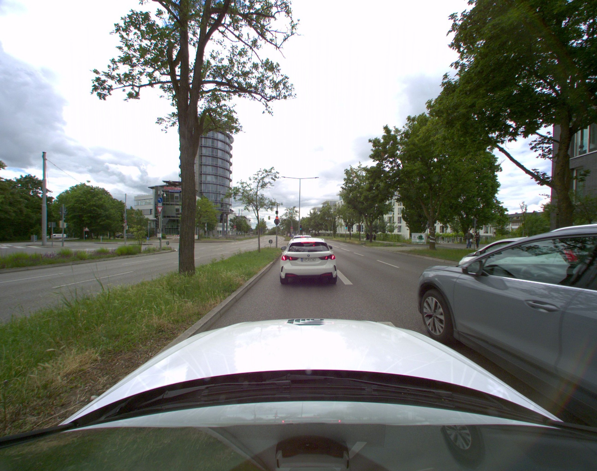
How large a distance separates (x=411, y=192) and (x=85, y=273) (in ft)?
73.8

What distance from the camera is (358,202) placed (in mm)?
33637

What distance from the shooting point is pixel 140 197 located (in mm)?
78261

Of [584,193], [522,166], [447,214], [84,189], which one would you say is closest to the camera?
[522,166]

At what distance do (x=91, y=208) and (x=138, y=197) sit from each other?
37.1 meters

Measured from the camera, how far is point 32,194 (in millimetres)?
58713

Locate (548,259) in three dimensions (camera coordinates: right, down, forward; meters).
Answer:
(2.05, 0.21, 1.87)

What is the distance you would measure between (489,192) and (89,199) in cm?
7087

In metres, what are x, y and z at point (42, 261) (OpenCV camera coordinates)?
(-14.01, 1.46, 12.00)

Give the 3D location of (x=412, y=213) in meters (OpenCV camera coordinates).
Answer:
(14.91, -2.85, 30.43)

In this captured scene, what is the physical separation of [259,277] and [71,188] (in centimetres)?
7369

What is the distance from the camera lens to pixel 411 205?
31.4m

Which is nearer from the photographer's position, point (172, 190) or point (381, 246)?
point (381, 246)

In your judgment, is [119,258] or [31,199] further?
[31,199]

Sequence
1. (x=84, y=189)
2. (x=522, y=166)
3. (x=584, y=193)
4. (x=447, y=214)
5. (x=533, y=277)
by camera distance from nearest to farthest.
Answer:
(x=533, y=277) < (x=522, y=166) < (x=584, y=193) < (x=447, y=214) < (x=84, y=189)

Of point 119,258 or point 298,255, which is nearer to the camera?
point 298,255

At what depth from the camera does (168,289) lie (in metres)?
4.82

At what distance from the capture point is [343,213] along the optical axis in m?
38.5

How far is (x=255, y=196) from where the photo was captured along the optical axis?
1477 cm

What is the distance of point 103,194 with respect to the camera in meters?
57.0

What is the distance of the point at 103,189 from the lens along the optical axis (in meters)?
57.8

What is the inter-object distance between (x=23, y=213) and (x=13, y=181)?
440 inches

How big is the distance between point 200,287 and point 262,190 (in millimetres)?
11745
